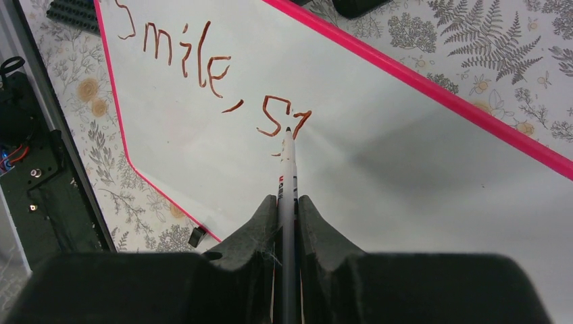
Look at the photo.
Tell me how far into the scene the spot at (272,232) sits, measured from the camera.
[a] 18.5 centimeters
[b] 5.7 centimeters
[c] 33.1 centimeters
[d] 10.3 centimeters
[d] 10.3 centimeters

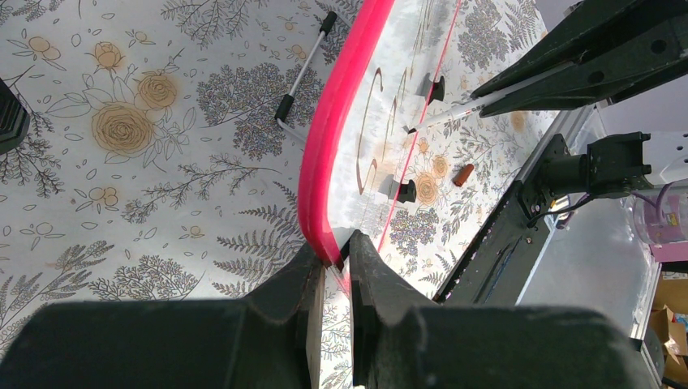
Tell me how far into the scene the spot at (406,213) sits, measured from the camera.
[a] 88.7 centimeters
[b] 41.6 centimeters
[b] 41.6 centimeters

